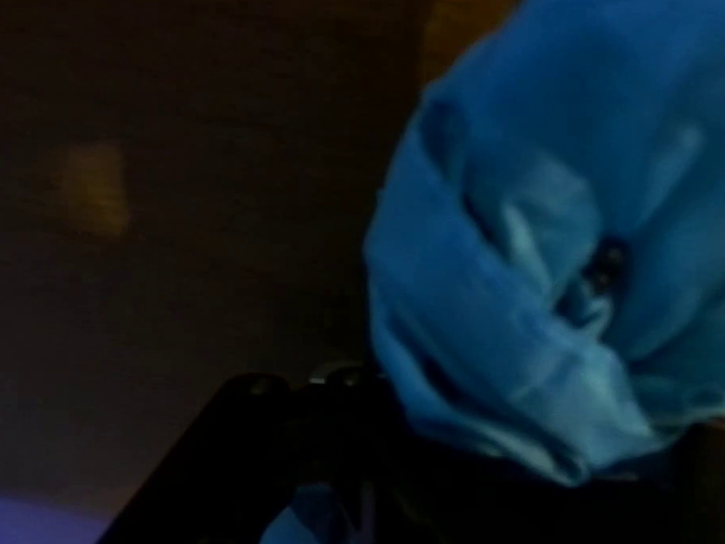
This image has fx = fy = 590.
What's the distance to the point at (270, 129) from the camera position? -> Approximately 0.127 meters
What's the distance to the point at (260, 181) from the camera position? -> Approximately 0.137 meters
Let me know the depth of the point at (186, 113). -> Approximately 0.129 meters
